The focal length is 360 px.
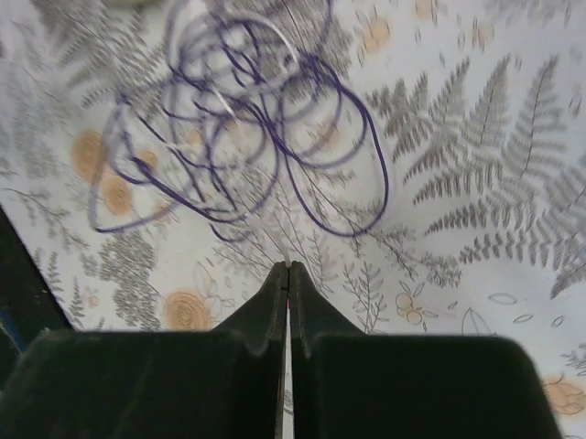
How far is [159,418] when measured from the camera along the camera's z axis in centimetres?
2.9

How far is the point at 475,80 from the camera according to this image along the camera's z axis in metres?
0.18

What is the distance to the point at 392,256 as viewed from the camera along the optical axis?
0.20 meters

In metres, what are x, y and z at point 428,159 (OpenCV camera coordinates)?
(0.072, -0.034, 0.191)

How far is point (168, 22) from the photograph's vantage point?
0.24 m

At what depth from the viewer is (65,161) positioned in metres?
0.29

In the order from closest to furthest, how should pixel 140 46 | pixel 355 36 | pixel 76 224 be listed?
pixel 355 36, pixel 140 46, pixel 76 224

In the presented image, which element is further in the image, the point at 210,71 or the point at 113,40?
the point at 113,40

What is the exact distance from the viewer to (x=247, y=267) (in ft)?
0.78

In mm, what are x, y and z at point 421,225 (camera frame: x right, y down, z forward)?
(70, 1, 196)

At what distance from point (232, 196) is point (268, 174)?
30mm

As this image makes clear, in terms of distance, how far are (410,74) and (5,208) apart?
354 mm

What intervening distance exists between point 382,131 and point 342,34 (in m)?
0.06

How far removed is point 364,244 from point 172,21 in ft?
0.64

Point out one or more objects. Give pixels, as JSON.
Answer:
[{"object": "cables", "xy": [239, 138]}]

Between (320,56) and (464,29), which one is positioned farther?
(320,56)

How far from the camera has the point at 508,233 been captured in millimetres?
181

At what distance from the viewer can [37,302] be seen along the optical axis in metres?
0.32
